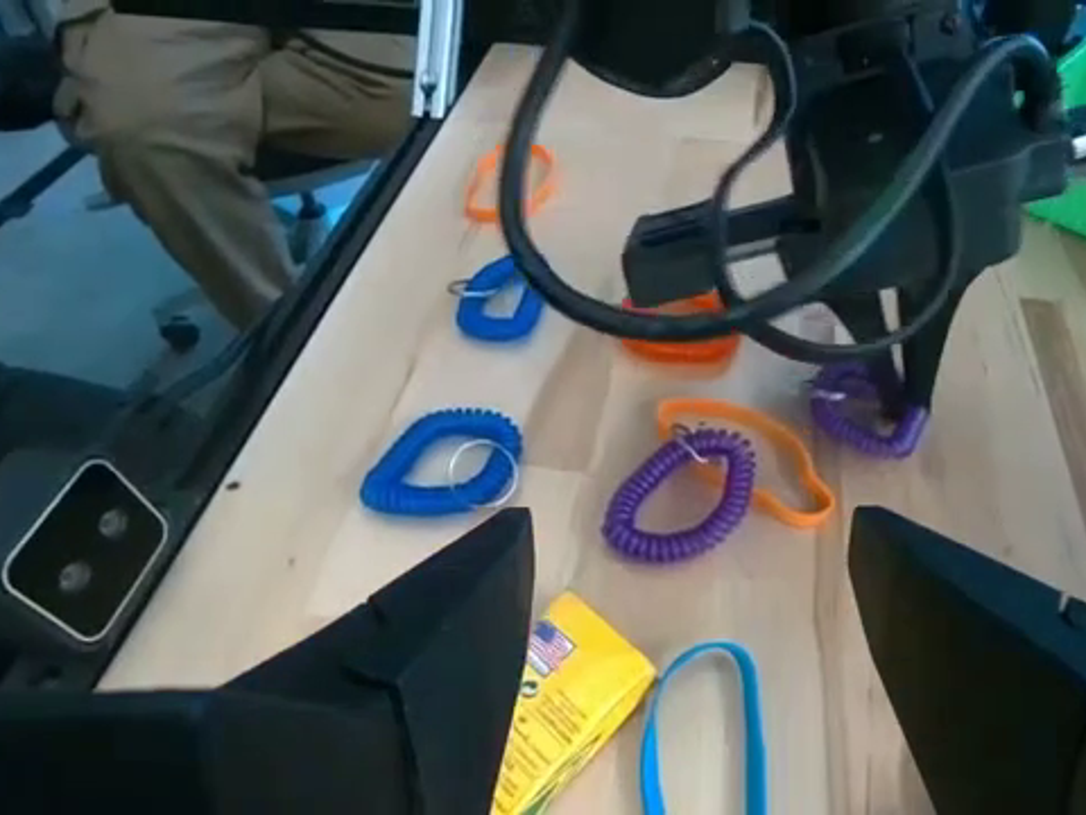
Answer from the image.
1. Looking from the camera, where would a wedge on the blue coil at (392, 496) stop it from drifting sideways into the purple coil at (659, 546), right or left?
right
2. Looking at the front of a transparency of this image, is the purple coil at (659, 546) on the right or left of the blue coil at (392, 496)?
right
